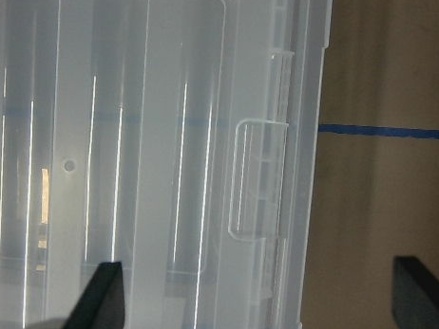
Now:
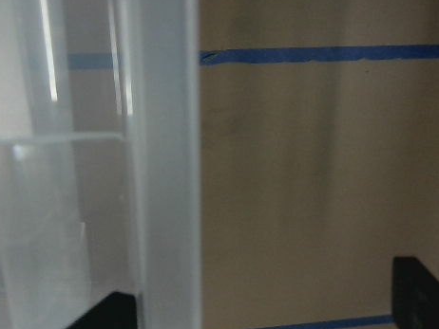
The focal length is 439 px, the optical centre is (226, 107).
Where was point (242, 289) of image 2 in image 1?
[324, 297]
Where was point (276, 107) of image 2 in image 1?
[352, 163]
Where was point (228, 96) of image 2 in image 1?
[322, 153]
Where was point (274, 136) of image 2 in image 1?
[350, 182]
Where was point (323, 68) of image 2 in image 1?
[382, 141]
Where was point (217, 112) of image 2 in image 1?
[315, 163]
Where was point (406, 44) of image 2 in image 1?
[435, 129]
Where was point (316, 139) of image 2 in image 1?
[378, 187]
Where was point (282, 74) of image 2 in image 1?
[356, 142]
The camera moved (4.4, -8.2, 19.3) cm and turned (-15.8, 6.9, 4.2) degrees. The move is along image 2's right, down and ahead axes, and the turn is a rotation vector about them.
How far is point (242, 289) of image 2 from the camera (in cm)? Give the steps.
Same point in image 1: (324, 297)
Lens distortion: small
With the camera's turn undone = (324, 297) rotated by (15.8, -6.9, -4.2) degrees = (273, 158)
Parallax in y = 158 - 289 = -131 px
Pixels from centre = 158 - 107 = 51 px
Depth = (focal length × move down - pixels from centre × move ahead) / parallax = (439 × (-8.2) - 51 × 19.3) / (-131) = (-3599.8 - 984.3) / (-131) = -4584.1 / (-131) = 35.0 cm
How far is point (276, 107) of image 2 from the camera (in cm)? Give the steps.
Same point in image 1: (352, 163)
Lens distortion: small
With the camera's turn undone = (352, 163) rotated by (15.8, -6.9, -4.2) degrees = (296, 34)
Parallax in y = 34 - 107 = -73 px
Pixels from centre = 34 - 107 = -73 px
Depth = (focal length × move down - pixels from centre × move ahead) / parallax = (439 × (-8.2) - (-73) × 19.3) / (-73) = (-3599.8 - (-1408.9)) / (-73) = -2190.9 / (-73) = 30.0 cm
